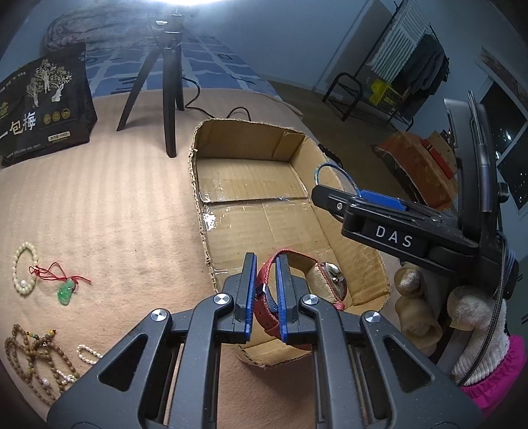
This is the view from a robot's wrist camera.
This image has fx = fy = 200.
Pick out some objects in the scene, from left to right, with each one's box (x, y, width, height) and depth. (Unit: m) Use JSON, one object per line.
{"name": "black tripod", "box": [117, 14, 68, 144], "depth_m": 0.176}
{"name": "cardboard box", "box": [190, 119, 200, 247], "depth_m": 0.271}
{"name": "clothes rack", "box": [323, 1, 91, 130], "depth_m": 1.660}

